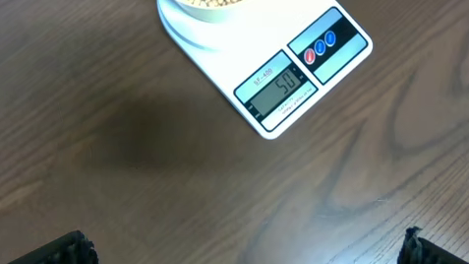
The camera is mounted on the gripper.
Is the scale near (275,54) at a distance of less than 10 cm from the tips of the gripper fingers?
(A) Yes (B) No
B
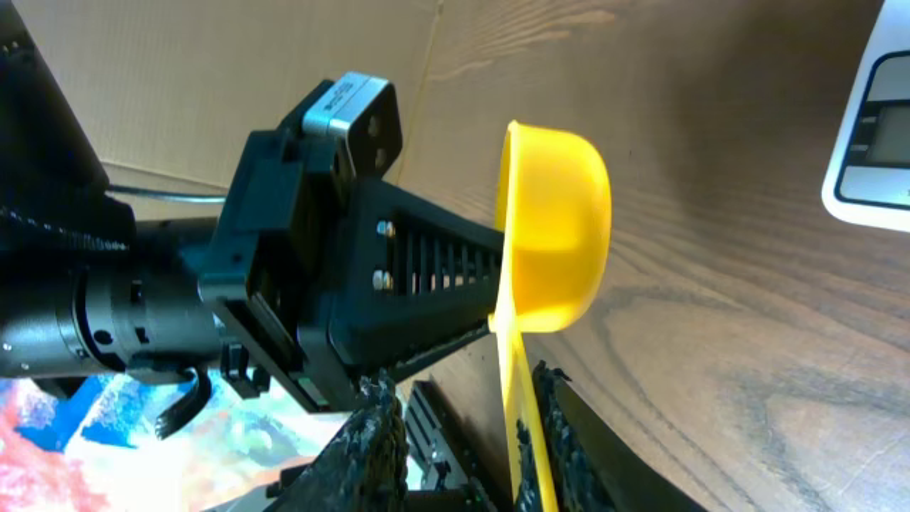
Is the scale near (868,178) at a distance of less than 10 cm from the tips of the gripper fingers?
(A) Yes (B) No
B
